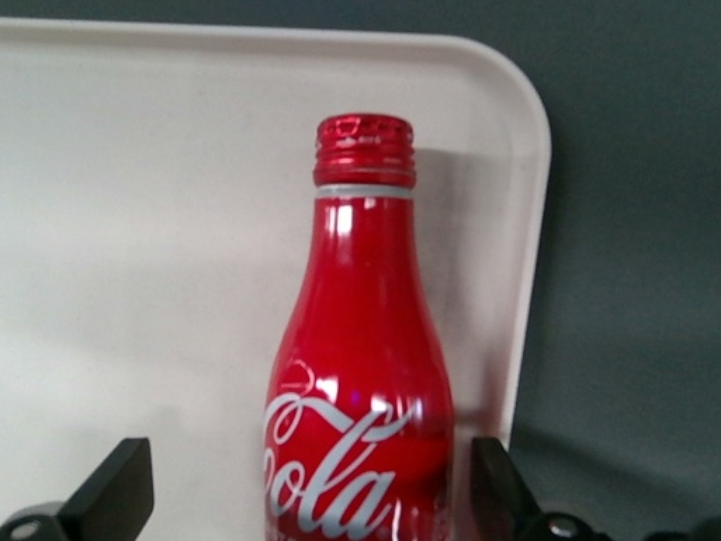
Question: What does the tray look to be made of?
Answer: Smooth plastic

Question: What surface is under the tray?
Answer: The tray is on a plain, dark grey-green surface.

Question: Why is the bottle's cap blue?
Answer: The cap isn't blue; it is red.

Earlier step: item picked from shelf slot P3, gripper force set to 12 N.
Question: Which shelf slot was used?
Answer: Slot P3

Question: Depth to the bottle @ column 361, row 430, please. Answer in a sentence.
Answer: It's roughly 13.4 cm from the lens.

Question: Does point column 606, row 368 sit beyond the 8 cm mark from the camera? Write 1 for yes and 0 for no.
Answer: 1

